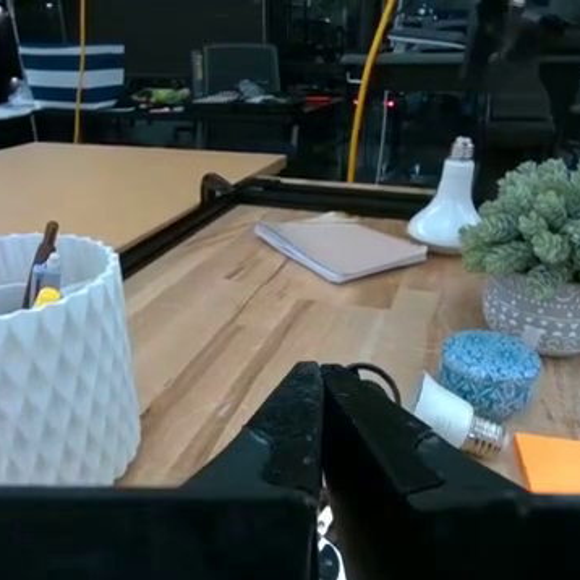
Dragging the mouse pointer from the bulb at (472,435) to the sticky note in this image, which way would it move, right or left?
Right.

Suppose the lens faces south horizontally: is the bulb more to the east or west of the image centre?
West.

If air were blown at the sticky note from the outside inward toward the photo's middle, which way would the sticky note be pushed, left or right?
Left.

